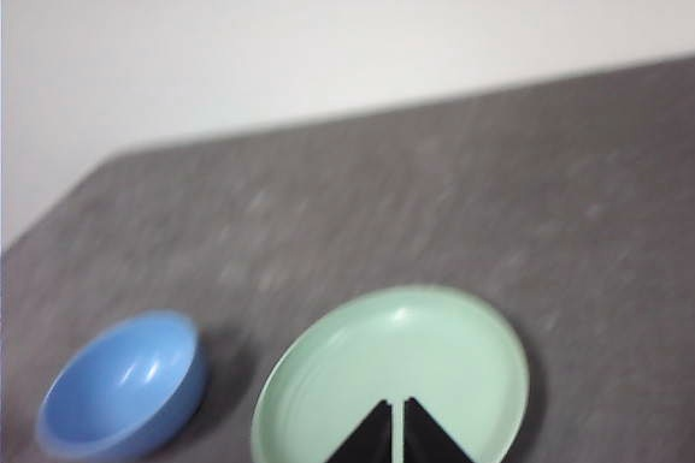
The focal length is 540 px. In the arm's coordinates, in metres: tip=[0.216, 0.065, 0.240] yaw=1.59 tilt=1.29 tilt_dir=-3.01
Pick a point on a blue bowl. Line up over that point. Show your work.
Blue bowl: at (122, 385)
Spot straight below the gripper: below the picture
Error right in the picture ≈ -0.324 m
Error up in the picture ≈ 0.249 m
Picture right, in the arm's axes = (cos(yaw), sin(yaw)) = (cos(1.59), sin(1.59)) = (-0.019, 1.000)
Picture up, in the arm's axes = (-sin(yaw), cos(yaw)) = (-1.000, -0.019)
Move = error right · picture right + error up · picture up = -0.324 · (-0.019, 1.000) + 0.249 · (-1.000, -0.019) = (-0.243, -0.329) m
Goal = tip + move = (0.216, 0.065) + (-0.243, -0.329) = (-0.027, -0.264) m
Distance to move = √((-0.243)² + (-0.329)²) = 0.409 m
Lined up before moving (within 0.02 m)? 0.409 ≥ 0.02, so no
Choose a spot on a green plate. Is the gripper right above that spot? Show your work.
Green plate: at (398, 362)
Spot straight below the gripper: below the picture
Error right in the picture ≈ -0.072 m
Error up in the picture ≈ 0.217 m
Picture right, in the arm's axes = (cos(yaw), sin(yaw)) = (cos(1.59), sin(1.59)) = (-0.019, 1.000)
Picture up, in the arm's axes = (-sin(yaw), cos(yaw)) = (-1.000, -0.019)
Move = error right · picture right + error up · picture up = -0.072 · (-0.019, 1.000) + 0.217 · (-1.000, -0.019) = (-0.216, -0.076) m
Goal = tip + move = (0.216, 0.065) + (-0.216, -0.076) = (0.000, -0.011) m
Distance to move = √((-0.216)² + (-0.076)²) = 0.229 m
Lined up (within 0.02 m)? 0.229 ≥ 0.02, so no
